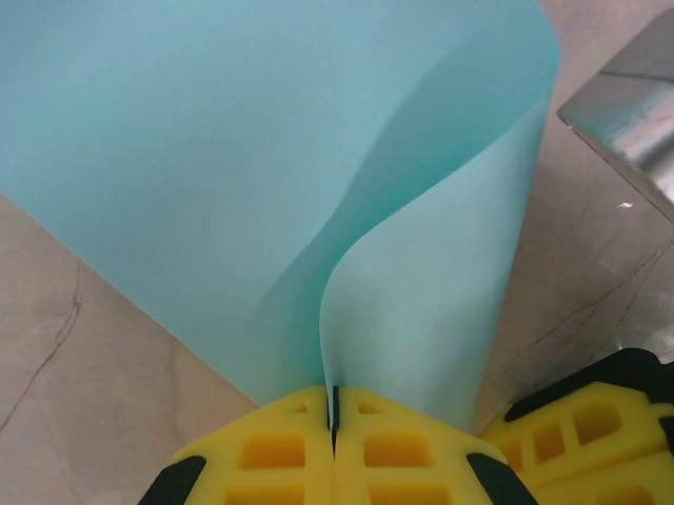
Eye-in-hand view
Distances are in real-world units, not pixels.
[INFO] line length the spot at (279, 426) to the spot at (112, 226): 4.6 cm.
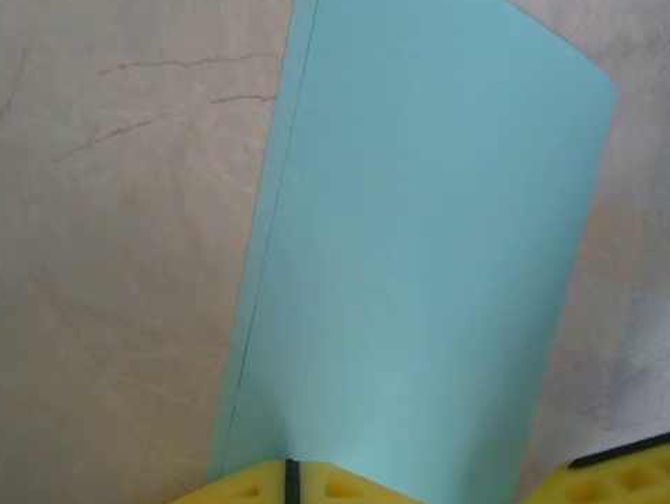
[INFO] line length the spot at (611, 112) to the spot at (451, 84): 6.7 cm.
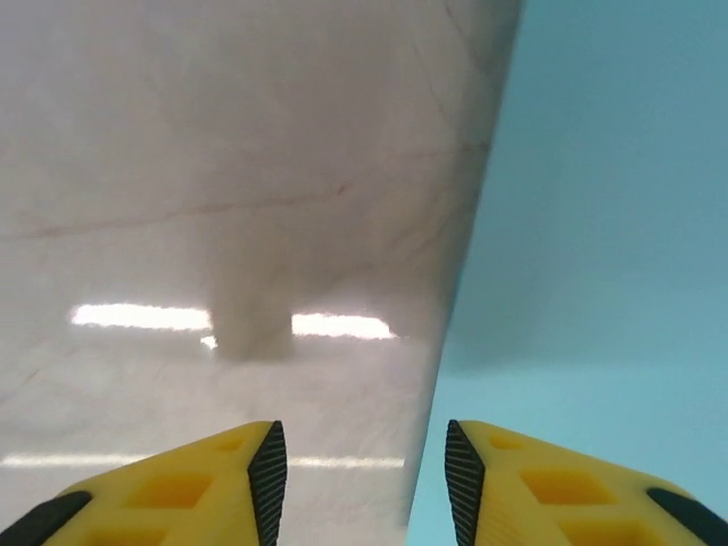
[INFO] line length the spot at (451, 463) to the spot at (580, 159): 7.0 cm.
